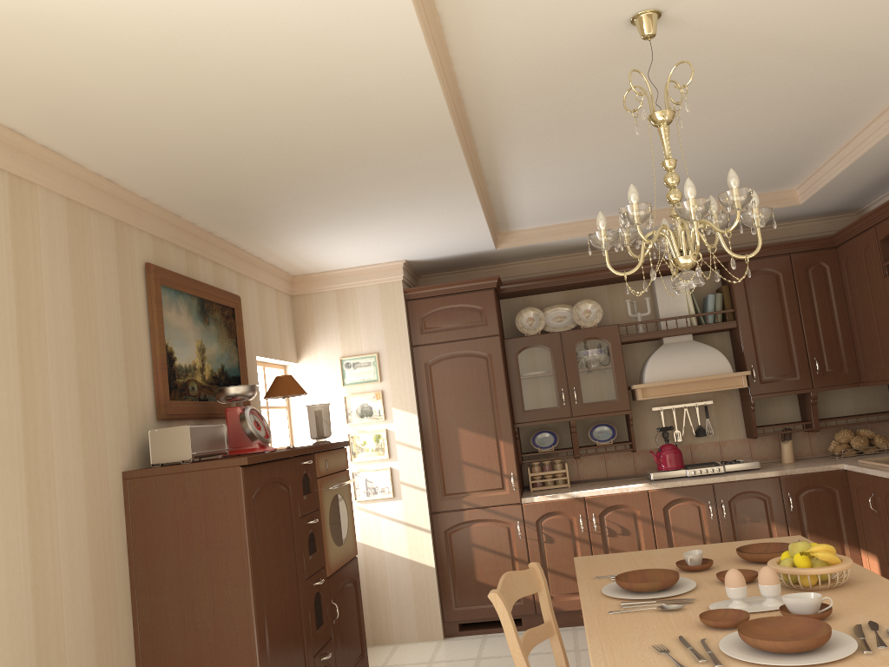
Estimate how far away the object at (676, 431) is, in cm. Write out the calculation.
Edges: (675, 407), (678, 442)
Real size ≈ 25.1 cm
Size in the image = √((678 − 675)² + (442 − 407)²) = 35 px
Focal length ≈ 770 px
Distance = focal length × real size ÷ size in the image = 770 × 25.1 ÷ 35 = 552.2 cm
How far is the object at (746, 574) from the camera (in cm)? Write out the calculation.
Edges: (716, 574), (757, 576)
Real size ≈ 13.2 cm
Size in the image = √((757 − 716)² + (576 − 574)²) = 41 px
Distance = focal length × real size ÷ size in the image = 770 × 13.2 ÷ 41 = 247.9 cm
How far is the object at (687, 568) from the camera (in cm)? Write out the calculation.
Edges: (675, 565), (713, 563)
Real size ≈ 13.1 cm
Size in the image = √((713 − 675)² + (565 − 563)²) = 38 px
Distance = focal length × real size ÷ size in the image = 770 × 13.1 ÷ 38 = 265.4 cm
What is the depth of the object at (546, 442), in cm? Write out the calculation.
Edges: (530, 440), (558, 440)
Real size ≈ 19.8 cm
Size in the image = 558 − 530 = 28 px
Distance = focal length × real size ÷ size in the image = 770 × 19.8 ÷ 28 = 544.5 cm
